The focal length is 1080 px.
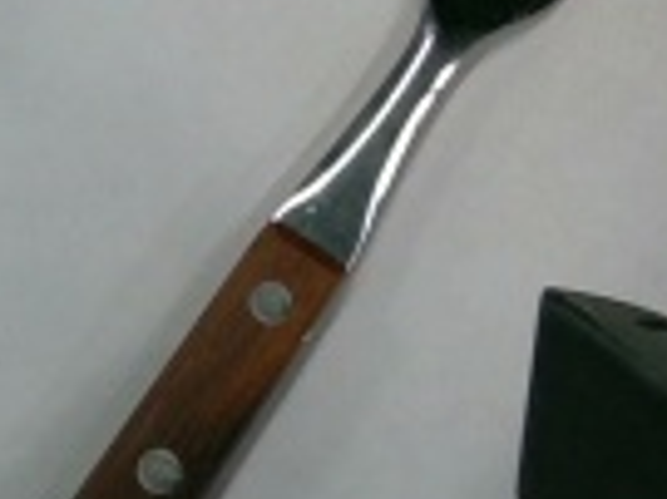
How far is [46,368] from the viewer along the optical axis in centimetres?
14.7

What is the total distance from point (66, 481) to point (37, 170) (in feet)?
0.15

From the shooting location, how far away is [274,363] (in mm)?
145

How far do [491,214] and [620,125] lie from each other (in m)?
0.02

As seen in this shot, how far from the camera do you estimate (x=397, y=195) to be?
162mm

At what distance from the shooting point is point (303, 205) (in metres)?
0.15

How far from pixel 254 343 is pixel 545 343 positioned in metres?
0.05

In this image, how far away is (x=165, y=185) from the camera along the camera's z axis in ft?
0.51

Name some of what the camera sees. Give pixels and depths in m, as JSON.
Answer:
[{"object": "wooden-handled steel fork", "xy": [239, 363], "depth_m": 0.144}]

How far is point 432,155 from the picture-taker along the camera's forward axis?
0.538 feet

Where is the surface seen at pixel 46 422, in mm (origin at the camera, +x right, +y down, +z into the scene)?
(-40, 24, 145)

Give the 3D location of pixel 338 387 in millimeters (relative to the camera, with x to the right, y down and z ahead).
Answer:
(0, 20, 154)

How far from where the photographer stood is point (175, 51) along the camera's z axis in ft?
0.53

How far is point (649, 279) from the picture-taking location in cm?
16.6

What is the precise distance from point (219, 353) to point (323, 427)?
0.065ft
